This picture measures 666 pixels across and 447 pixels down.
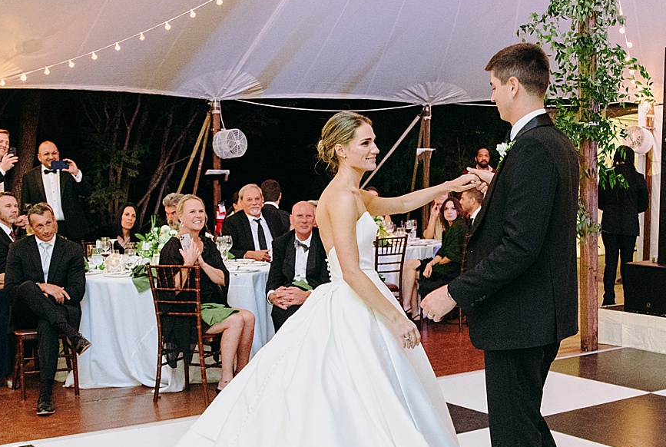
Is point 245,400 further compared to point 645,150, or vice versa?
point 645,150

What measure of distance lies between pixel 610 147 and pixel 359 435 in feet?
13.5

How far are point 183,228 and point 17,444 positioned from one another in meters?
1.75

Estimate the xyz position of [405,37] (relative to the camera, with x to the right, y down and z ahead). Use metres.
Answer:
(0.75, -1.91, 10.32)

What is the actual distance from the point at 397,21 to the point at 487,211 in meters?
7.26

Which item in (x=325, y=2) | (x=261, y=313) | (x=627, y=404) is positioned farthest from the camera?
(x=325, y=2)

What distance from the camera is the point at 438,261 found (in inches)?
311

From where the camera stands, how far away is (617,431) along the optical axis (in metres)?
4.74

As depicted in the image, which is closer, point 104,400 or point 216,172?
point 104,400

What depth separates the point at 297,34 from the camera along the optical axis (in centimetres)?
986

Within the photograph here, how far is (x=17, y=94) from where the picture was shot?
42.6 ft

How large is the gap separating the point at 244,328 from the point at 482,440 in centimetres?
193

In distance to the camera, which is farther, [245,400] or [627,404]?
[627,404]

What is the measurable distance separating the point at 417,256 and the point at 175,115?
7058 millimetres

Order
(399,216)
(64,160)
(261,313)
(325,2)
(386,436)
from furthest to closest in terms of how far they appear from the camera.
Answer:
(399,216) > (325,2) > (64,160) > (261,313) > (386,436)

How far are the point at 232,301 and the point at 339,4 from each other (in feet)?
13.2

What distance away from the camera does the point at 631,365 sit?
6388 mm

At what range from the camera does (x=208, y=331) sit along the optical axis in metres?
6.00

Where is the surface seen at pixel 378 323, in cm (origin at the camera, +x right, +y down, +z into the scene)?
(15, 32, 324)

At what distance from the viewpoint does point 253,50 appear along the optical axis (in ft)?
32.8

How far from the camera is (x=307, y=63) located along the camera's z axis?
34.7 ft

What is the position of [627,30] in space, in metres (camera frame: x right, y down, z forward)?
(3.04, -2.00, 10.26)

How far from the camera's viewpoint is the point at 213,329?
5988 mm
